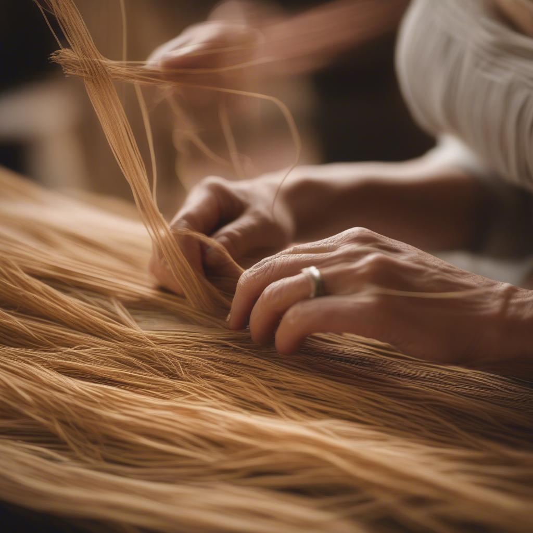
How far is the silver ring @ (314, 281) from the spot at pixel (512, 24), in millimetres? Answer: 328
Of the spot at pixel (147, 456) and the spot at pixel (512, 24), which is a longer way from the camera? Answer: spot at pixel (512, 24)
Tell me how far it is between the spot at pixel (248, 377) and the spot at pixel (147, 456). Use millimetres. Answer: 87
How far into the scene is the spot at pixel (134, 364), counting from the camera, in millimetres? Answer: 503
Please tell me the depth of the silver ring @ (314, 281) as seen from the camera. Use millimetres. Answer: 457
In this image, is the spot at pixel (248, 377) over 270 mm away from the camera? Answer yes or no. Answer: yes
